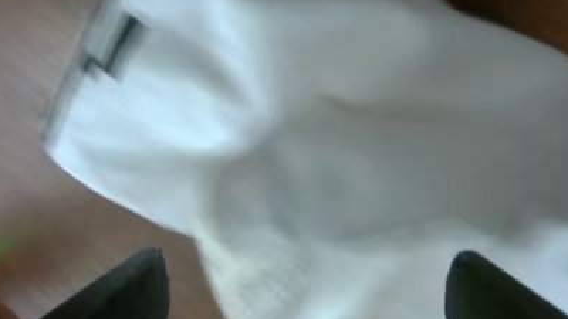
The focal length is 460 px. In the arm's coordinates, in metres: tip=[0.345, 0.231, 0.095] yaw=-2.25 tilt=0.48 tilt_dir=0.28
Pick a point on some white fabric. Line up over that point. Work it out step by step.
White fabric: pixel (328, 125)
Going straight down, the gripper lands at: (369, 196)
Error right in the picture ≈ -0.015 m
Error up in the picture ≈ 0.020 m
Picture right, in the arm's axes = (cos(yaw), sin(yaw)) = (cos(-2.25), sin(-2.25)) = (-0.628, -0.778)
Picture up, in the arm's axes = (-sin(yaw), cos(yaw)) = (0.778, -0.628)
Move = error right * picture right + error up * picture up = -0.015 * (-0.628, -0.778) + 0.020 * (0.778, -0.628) = (0.025, -0.001) m
Target = tip + move = (0.345, 0.231) + (0.025, -0.001) = (0.370, 0.230) m
Distance to move = sqrt(0.025^2 + (-0.001)^2) = 0.025 m
Already lined up (within 0.02 m)? 0.025 >= 0.02, so no
